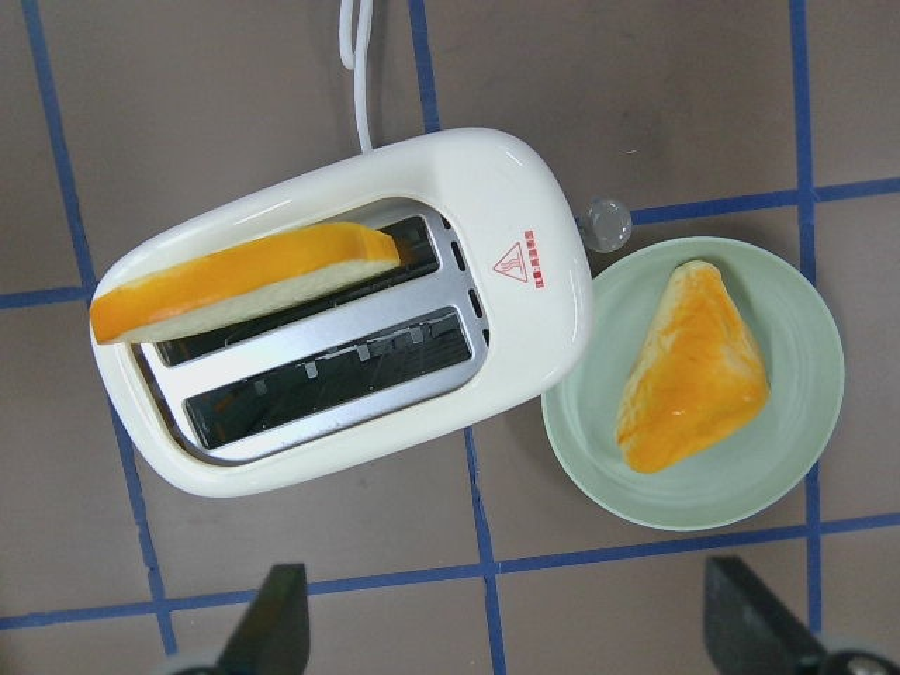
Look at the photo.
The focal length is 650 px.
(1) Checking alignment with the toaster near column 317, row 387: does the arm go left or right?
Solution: Left
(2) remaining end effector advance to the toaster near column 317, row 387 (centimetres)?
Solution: About 17.5 centimetres
